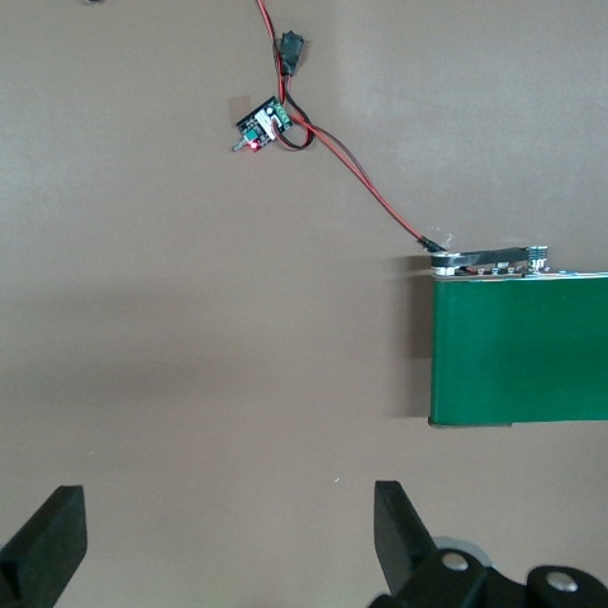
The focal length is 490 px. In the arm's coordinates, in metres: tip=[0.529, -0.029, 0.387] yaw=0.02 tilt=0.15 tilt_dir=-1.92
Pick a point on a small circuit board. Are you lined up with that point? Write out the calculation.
Small circuit board: at (266, 120)
Spot straight below the gripper: (273, 285)
Offset right in the picture ≈ -0.003 m
Offset up in the picture ≈ 0.173 m
Picture right, in the arm's axes = (cos(yaw), sin(yaw)) = (cos(0.02), sin(0.02)) = (1.000, 0.020)
Picture up, in the arm's axes = (-sin(yaw), cos(yaw)) = (-0.020, 1.000)
Move = offset right · picture right + offset up · picture up = -0.003 · (1.000, 0.020) + 0.173 · (-0.020, 1.000) = (-0.006, 0.173) m
Goal = tip + move = (0.529, -0.029) + (-0.006, 0.173) = (0.523, 0.144) m
Distance to move = √((-0.006)² + 0.173²) = 0.173 m
Lined up (within 0.02 m)? 0.173 ≥ 0.02, so no
